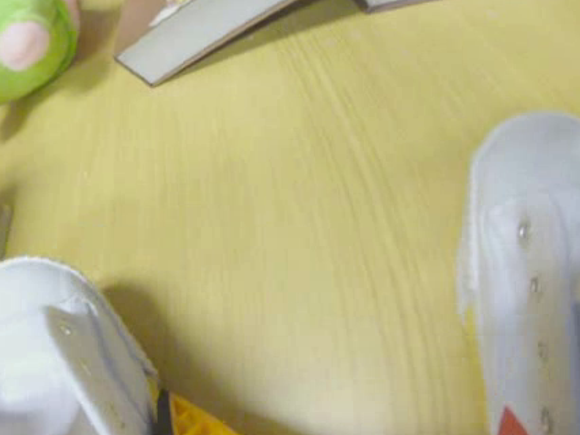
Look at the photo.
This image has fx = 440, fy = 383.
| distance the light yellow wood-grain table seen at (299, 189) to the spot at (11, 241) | 196 mm |
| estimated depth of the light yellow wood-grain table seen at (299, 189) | 220 mm |
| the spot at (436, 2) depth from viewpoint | 260 mm |
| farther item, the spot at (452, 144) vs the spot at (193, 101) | the spot at (193, 101) |
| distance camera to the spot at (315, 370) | 172 mm |
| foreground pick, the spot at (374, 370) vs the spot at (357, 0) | the spot at (374, 370) |
